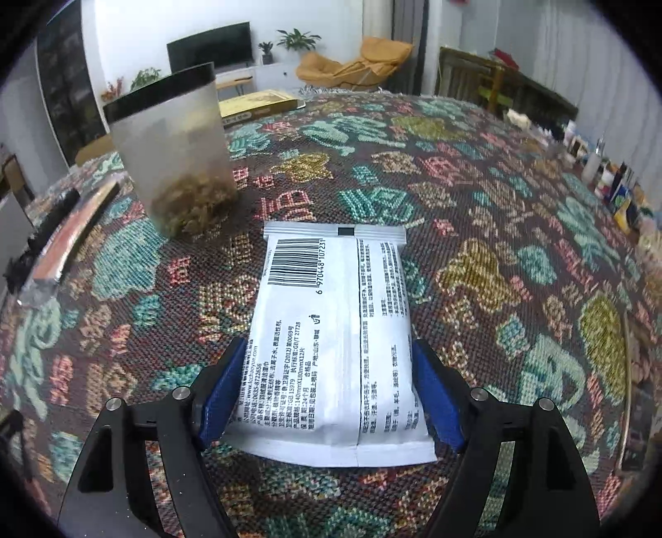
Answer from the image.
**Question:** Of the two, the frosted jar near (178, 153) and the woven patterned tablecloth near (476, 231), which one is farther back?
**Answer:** The woven patterned tablecloth is the farther one.

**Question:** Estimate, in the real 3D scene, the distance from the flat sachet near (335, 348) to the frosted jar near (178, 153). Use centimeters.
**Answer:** 14.9 centimeters or so.

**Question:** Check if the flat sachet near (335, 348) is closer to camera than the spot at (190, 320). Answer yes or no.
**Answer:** yes

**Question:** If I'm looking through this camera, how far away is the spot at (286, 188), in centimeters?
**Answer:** Roughly 21.0 centimeters.

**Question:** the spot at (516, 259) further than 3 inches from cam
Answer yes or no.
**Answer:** yes

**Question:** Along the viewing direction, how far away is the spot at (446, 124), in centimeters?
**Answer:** It's 33.7 centimeters away.

